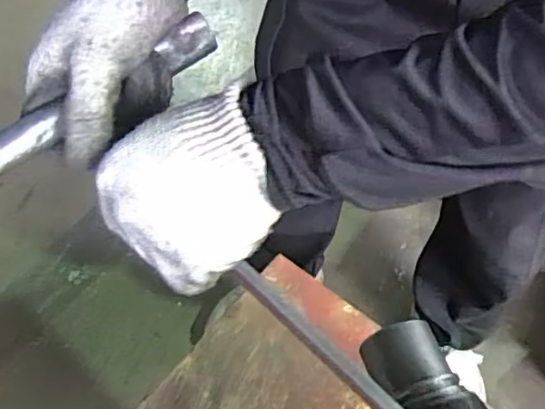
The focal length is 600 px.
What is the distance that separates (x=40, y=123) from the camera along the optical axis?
1.135 feet

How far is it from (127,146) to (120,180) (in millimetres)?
19

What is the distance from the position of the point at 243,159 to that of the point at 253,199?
0.068 feet

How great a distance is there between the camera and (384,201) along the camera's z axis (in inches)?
11.49

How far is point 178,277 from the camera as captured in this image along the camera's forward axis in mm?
310

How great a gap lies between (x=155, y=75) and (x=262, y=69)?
11.76 inches

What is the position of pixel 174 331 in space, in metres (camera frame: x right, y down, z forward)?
(-0.200, 0.253, 1.212)

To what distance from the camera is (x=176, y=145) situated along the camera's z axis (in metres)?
0.30

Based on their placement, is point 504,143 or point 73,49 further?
point 73,49

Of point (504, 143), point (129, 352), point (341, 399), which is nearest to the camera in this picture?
point (504, 143)

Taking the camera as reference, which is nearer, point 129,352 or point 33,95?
point 33,95

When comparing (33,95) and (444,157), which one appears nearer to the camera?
(444,157)

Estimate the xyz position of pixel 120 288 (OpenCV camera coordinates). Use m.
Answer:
(-0.323, 0.173, 1.259)

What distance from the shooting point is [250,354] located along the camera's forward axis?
61.2 cm

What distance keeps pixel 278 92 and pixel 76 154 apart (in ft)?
0.39

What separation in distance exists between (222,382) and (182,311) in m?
0.65

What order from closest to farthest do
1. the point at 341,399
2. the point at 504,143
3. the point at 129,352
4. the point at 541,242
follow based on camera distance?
the point at 504,143 < the point at 341,399 < the point at 541,242 < the point at 129,352

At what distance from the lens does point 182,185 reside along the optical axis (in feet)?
0.95

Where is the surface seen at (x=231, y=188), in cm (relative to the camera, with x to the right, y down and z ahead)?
(-2.1, -0.9, 29.2)

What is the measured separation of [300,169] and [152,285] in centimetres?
103.4

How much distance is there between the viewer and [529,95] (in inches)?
9.21

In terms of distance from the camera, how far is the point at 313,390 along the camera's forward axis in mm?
593

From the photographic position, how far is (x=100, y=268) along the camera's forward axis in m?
1.27
